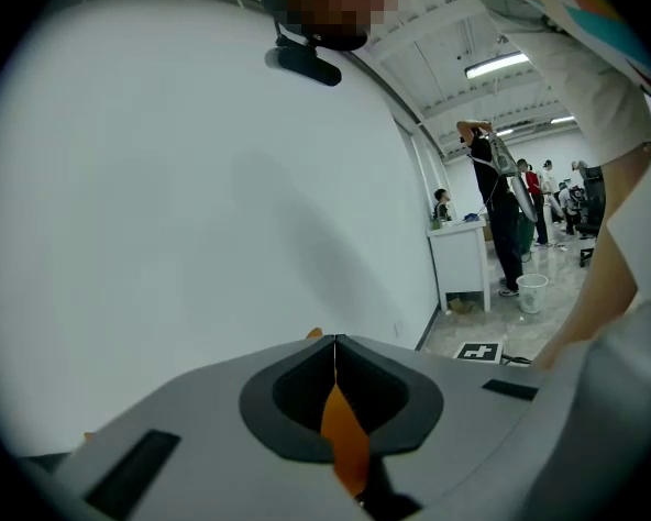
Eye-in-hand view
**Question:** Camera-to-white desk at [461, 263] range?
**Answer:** Around 1259mm.

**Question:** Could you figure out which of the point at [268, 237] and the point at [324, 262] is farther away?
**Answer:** The point at [324, 262].

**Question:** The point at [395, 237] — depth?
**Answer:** Around 950mm.

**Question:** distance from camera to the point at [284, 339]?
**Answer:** Around 433mm.

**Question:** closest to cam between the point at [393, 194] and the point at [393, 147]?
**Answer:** The point at [393, 194].

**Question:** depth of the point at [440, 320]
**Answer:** Around 1356mm.

